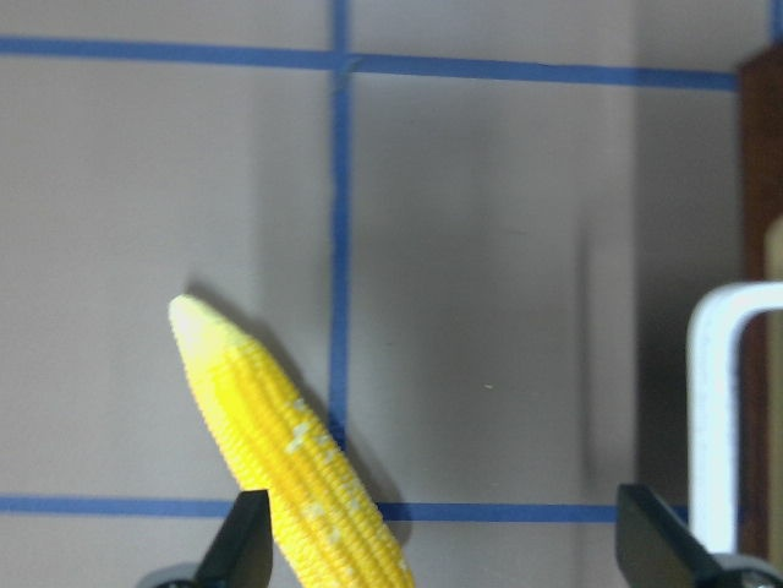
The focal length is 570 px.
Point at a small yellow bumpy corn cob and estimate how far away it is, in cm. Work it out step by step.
Position in the image: (289, 453)
Edges: (236, 479), (324, 423)
Size in the image = sqrt((324 - 236)^2 + (479 - 423)^2) = 104 px
Real size ≈ 5.2 cm
Depth = focal length * real size / size in the image = 570 * 5.2 / 104 = 28.5 cm
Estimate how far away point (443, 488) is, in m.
0.314
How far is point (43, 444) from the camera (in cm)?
29.8
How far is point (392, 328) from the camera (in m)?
0.309
